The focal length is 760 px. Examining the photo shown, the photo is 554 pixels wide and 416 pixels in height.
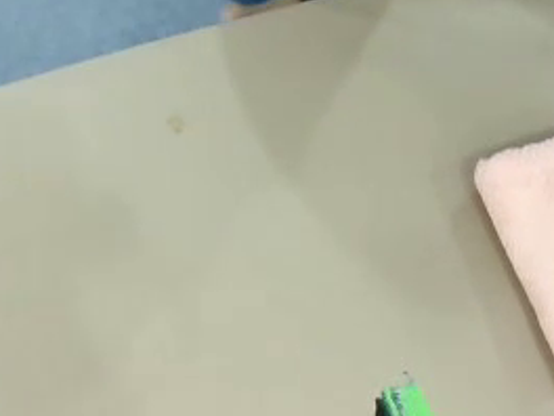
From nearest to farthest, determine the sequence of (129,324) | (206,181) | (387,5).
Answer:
(129,324) < (206,181) < (387,5)

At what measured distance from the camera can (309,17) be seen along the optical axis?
2.764ft

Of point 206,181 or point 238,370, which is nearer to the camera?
point 238,370

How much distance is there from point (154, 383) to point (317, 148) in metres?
0.291

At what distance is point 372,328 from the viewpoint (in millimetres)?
730

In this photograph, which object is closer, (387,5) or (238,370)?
(238,370)

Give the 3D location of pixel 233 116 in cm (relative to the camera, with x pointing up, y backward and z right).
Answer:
(9.5, -78.6, -4.4)

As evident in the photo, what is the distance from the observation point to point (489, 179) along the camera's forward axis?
746mm

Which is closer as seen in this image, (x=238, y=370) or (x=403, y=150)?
(x=238, y=370)

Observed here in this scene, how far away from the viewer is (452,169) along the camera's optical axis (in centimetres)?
80.1

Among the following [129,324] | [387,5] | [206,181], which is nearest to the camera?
[129,324]

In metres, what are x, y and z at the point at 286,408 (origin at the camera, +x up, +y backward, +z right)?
(-0.185, -0.692, 0.012)

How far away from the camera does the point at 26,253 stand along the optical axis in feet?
2.315

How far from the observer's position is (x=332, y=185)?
2.544 ft

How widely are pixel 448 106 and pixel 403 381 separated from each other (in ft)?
1.002

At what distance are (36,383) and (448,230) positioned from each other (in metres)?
0.435

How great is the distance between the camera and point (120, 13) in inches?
72.00

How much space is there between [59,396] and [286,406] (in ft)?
0.688

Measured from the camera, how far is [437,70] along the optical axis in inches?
33.19

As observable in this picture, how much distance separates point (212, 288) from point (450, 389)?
9.93 inches

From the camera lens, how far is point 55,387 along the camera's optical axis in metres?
0.667

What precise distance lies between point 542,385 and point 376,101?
1.133 ft

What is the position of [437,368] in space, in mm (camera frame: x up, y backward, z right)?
(-155, -726, 159)
